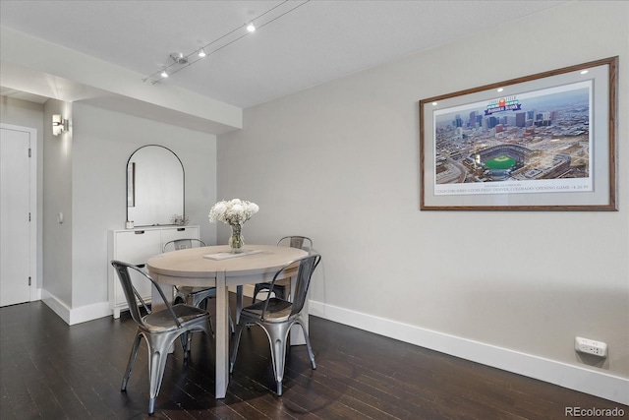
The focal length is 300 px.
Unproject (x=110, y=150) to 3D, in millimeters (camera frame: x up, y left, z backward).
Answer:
(685, 2369, -3496)

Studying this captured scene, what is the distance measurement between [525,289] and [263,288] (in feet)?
7.14

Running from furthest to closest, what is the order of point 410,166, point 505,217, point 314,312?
point 314,312 → point 410,166 → point 505,217

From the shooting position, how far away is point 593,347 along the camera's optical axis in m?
1.94

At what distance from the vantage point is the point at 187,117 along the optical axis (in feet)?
12.1

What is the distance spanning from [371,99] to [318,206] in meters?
1.24

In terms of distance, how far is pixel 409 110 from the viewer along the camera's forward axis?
107 inches

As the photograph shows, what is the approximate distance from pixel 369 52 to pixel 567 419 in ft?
9.69

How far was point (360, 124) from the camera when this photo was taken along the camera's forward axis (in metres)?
3.05

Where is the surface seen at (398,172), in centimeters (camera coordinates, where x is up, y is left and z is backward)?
(35, -78, -280)

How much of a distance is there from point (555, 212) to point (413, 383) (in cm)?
154

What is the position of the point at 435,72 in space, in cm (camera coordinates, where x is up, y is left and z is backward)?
(118, -104, -259)

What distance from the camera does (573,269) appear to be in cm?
203

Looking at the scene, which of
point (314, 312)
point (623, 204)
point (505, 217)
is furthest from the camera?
point (314, 312)

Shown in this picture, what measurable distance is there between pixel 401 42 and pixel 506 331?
2.45m

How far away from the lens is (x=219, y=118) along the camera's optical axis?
394 centimetres

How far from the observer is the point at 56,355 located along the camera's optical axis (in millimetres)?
2484

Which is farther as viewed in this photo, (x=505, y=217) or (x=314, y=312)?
(x=314, y=312)

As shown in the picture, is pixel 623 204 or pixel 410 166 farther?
pixel 410 166

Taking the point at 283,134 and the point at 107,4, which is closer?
the point at 107,4

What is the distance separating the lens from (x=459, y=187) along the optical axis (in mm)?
2467

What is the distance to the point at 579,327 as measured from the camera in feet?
6.61

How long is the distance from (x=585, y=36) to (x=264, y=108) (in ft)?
10.3
